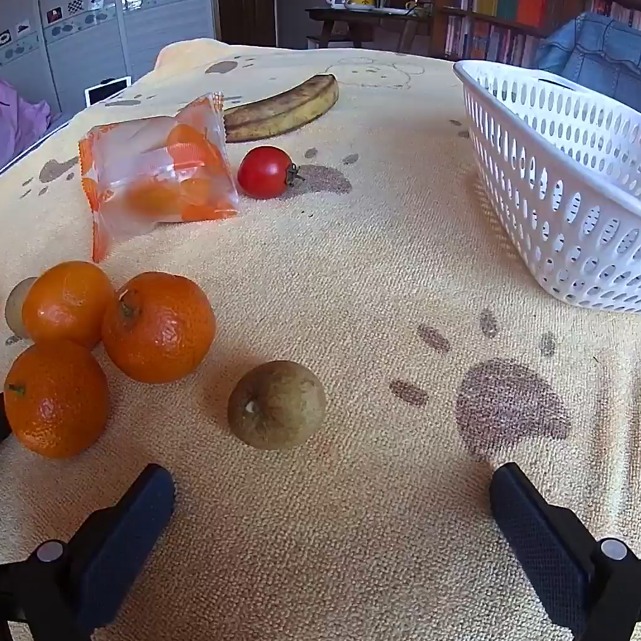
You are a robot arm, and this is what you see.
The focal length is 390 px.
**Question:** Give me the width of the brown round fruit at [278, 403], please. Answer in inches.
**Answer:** I'd say 1.1 in.

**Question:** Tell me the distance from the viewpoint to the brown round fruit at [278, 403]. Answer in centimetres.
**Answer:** That's 10.4 cm.

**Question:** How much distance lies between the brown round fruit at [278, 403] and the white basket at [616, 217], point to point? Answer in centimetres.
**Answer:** roughly 11.3 cm

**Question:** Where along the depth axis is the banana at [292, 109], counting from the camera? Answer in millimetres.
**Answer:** Somewhere near 226 mm.

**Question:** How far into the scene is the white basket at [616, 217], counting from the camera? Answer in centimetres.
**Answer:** Estimated at 8.6 cm.

